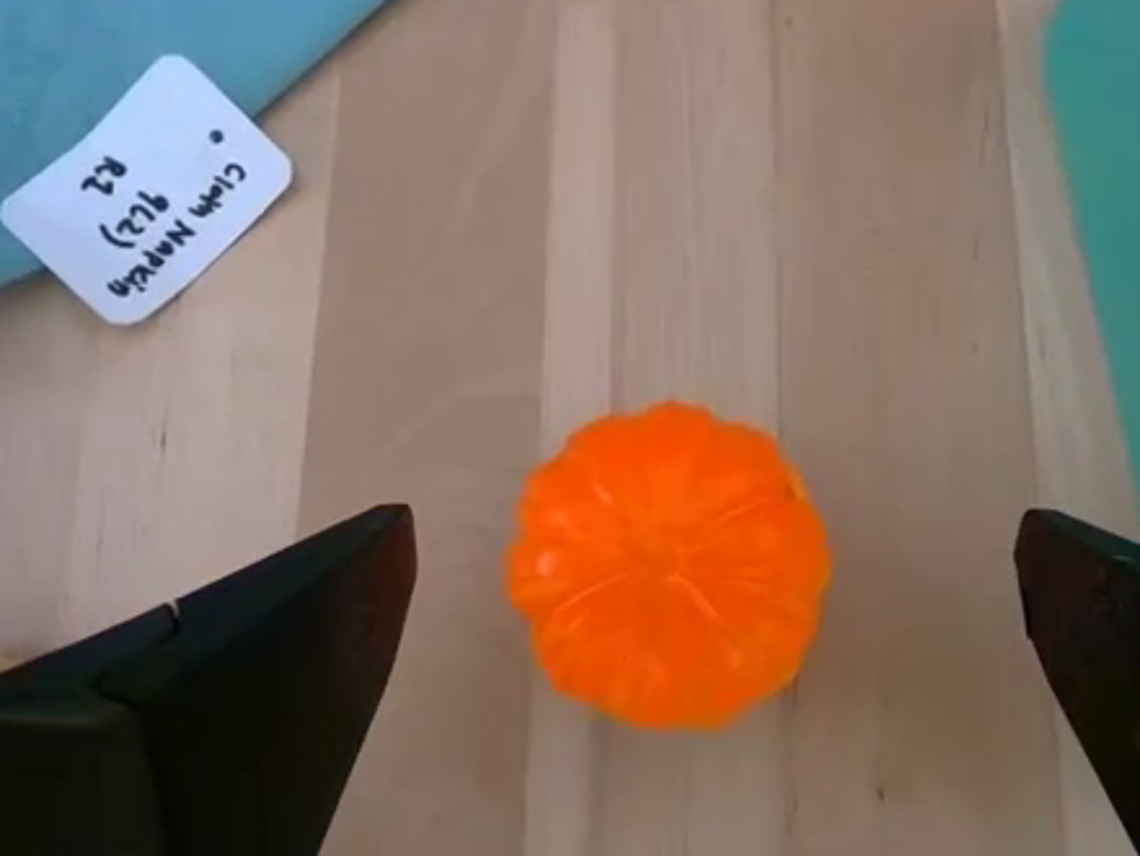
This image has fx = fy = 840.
- object width the label card (mm): 49
- camera-to-label card distance (mm): 171
- depth of the ribbed orange fruit (mm): 118
